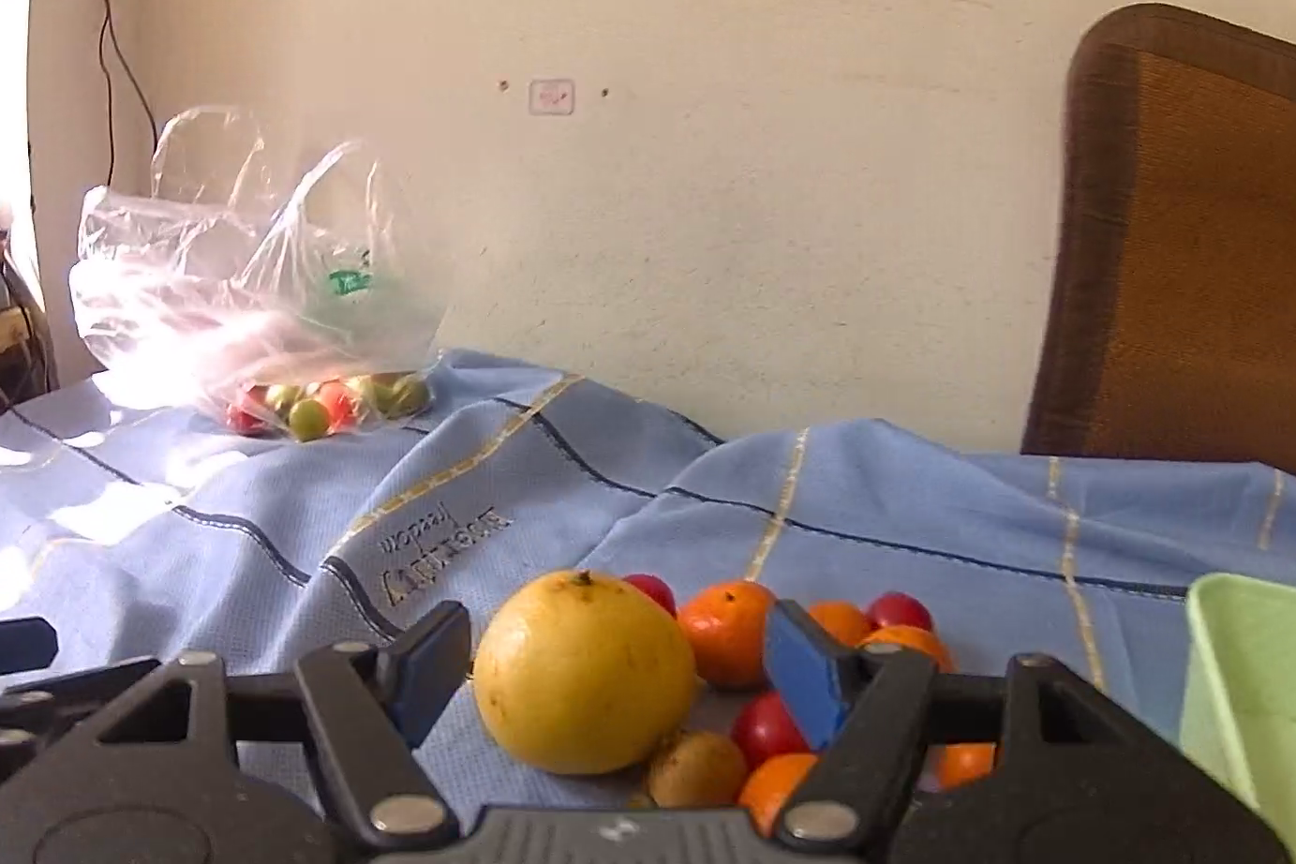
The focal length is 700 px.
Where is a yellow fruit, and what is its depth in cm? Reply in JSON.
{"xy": [585, 675], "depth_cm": 16.9}
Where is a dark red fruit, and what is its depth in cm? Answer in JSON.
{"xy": [887, 603], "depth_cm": 23.3}
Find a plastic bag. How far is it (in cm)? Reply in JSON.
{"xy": [231, 303], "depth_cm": 35.9}
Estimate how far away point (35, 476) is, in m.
0.338
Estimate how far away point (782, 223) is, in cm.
38.3
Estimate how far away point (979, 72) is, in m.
0.298
